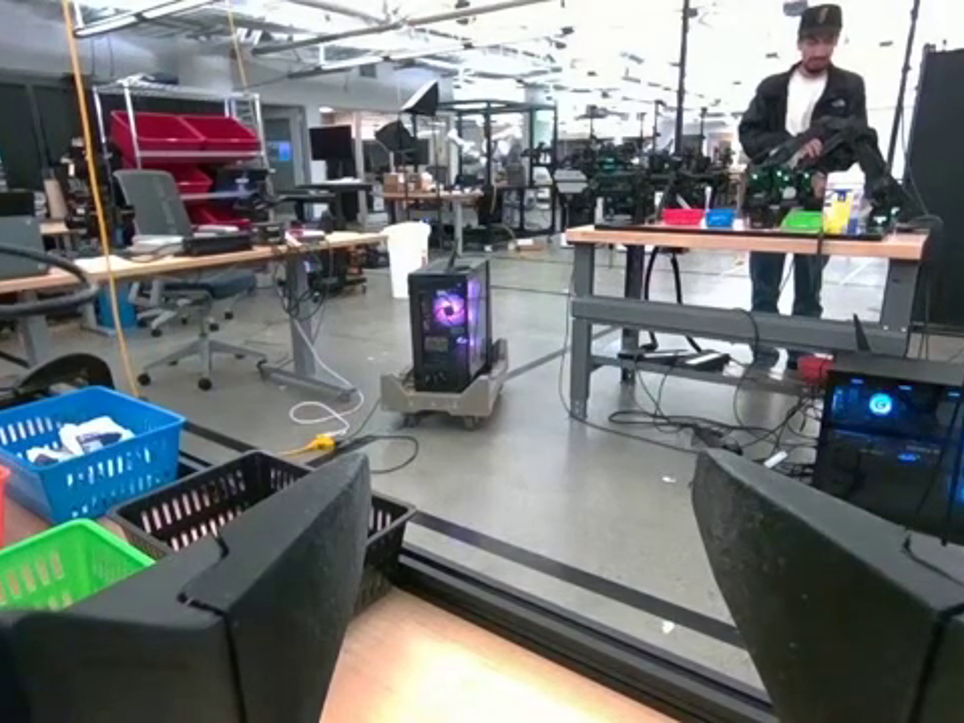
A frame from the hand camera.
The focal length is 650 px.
**Question:** What is the lateral distance, with direction, from the gripper tips to the green bin near (13, 569)?
**Answer:** 25.9 cm to the left

**Question:** how far do the fingers have to go forward to get to the green bin near (13, 569)
**Answer:** 19.3 cm

**Question:** Homework: given the wrist camera view, must the robot's hand move up or down to point directly at the green bin near (13, 569)?
**Answer:** down

